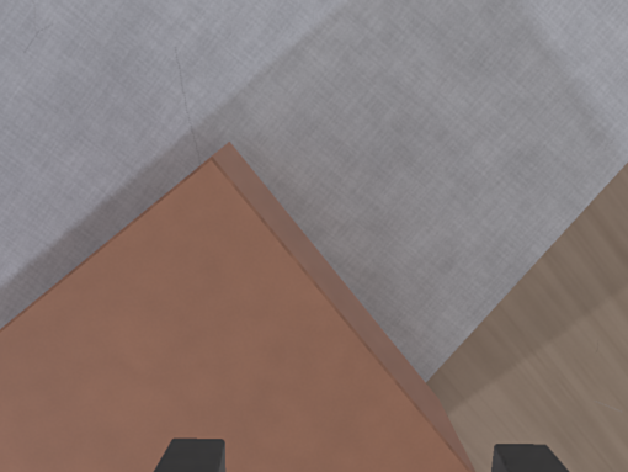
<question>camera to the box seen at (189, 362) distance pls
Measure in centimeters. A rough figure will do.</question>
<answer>19 cm, roughly.</answer>
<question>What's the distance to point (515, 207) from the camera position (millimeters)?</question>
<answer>243 mm, roughly.</answer>
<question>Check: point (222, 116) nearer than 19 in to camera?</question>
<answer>yes</answer>
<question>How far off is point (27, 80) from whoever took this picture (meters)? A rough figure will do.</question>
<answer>Roughly 0.22 m.</answer>
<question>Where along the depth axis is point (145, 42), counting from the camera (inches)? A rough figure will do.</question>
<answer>Estimated at 9 in.</answer>
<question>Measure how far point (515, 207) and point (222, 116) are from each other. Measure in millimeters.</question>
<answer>116 mm or so.</answer>
